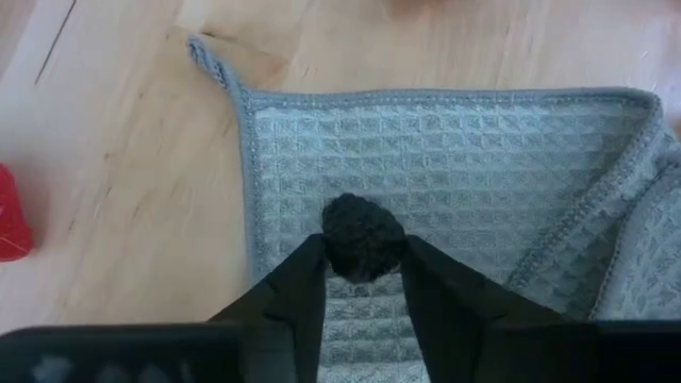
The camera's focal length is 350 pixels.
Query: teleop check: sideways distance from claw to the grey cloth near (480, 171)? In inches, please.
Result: Right by 1.4 in
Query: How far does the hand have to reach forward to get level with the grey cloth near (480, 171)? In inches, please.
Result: 0.6 in
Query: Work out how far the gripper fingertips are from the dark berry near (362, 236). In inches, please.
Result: 0.5 in
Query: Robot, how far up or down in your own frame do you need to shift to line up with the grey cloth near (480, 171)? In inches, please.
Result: Up by 0.8 in
